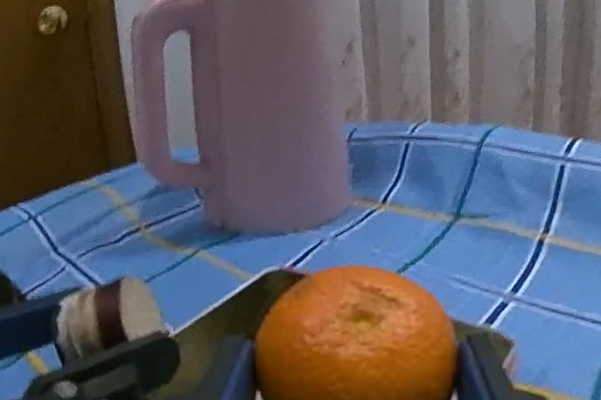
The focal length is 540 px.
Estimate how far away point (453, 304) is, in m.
0.338
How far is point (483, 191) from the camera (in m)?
0.446
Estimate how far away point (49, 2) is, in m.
0.889
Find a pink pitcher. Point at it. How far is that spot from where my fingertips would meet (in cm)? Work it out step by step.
Where the fingertips would meet: pixel (355, 361), depth ≈ 12.9 cm
Pink pitcher: pixel (272, 149), depth ≈ 43.1 cm
Ahead = object depth - fingertip depth = 43.1 - 12.9 = 30.2 cm
Right of the fingertips ≈ -6.5 cm
Down from the fingertips ≈ -8.9 cm
Total distance = √(ahead² + right² + down²) = √(30.2² + (-6.5)² + (-8.9)²) = 32.1 cm
